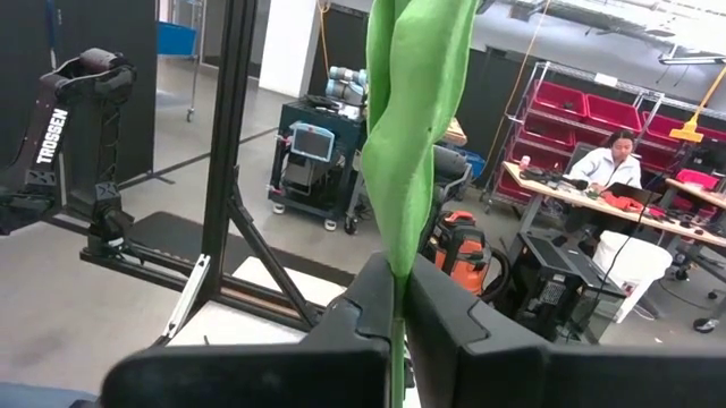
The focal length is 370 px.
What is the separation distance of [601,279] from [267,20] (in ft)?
15.844

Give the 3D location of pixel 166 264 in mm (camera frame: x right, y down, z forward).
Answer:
(-420, 124, 769)

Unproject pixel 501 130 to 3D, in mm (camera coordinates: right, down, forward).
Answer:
(1578, -866, 4220)

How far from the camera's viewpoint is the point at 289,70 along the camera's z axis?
4.942m

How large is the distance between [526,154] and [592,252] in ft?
4.473

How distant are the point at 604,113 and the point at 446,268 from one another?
287.1 cm

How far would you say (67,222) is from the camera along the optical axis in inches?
85.85

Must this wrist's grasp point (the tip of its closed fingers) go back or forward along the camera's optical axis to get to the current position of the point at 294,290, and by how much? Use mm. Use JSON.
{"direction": "forward", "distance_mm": 586}

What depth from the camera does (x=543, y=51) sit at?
421.8 cm

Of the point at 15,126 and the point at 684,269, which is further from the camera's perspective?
the point at 684,269

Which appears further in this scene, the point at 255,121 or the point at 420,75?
the point at 255,121

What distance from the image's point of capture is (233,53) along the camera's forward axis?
1.798 ft

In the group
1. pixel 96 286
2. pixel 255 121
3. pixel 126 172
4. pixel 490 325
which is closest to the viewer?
pixel 490 325

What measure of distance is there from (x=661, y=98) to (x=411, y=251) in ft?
16.105

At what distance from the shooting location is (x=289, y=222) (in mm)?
2866

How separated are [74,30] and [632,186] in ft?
13.032

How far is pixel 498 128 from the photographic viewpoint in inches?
166.34

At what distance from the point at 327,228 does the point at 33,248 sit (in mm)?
1766

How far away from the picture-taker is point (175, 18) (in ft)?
12.793

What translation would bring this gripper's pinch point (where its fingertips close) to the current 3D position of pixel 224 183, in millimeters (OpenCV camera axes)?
(-253, -58, 519)

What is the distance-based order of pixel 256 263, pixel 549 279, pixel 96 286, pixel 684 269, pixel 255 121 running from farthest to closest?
pixel 255 121 → pixel 684 269 → pixel 549 279 → pixel 96 286 → pixel 256 263

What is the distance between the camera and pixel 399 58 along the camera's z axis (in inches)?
3.14

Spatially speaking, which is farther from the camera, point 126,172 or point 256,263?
point 126,172

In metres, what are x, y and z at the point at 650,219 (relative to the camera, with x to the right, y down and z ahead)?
(2.219, 0.104, 2.822)

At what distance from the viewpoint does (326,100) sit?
278.0cm

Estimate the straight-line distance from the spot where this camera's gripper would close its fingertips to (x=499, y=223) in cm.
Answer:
405.8

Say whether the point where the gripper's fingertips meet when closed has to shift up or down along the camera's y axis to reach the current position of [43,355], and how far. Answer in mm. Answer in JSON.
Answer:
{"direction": "down", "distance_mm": 569}
